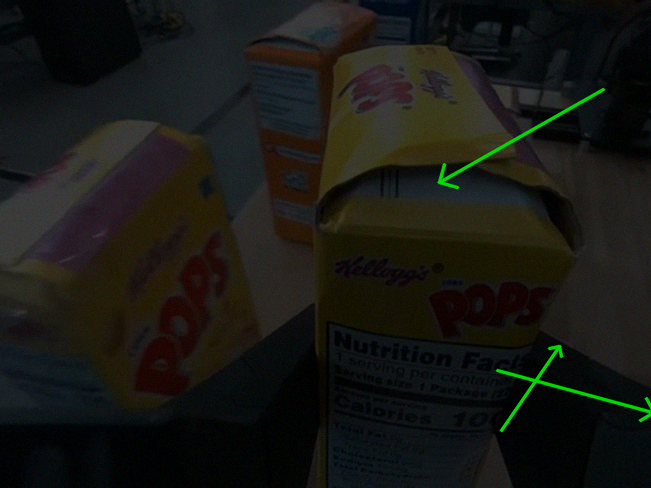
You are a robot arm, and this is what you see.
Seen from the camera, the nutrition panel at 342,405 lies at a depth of 3.3 inches.
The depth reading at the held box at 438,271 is 2.4 inches.
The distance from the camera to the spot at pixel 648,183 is 21.7 inches.
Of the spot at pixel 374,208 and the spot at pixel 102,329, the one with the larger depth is the spot at pixel 102,329.
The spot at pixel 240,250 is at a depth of 11.2 inches.
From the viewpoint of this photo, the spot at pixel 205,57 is 134.7 inches away.
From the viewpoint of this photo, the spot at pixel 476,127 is 2.5 inches away.
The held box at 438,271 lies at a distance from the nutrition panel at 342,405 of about 1.4 inches.
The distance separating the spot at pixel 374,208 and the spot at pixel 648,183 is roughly 25.8 inches.
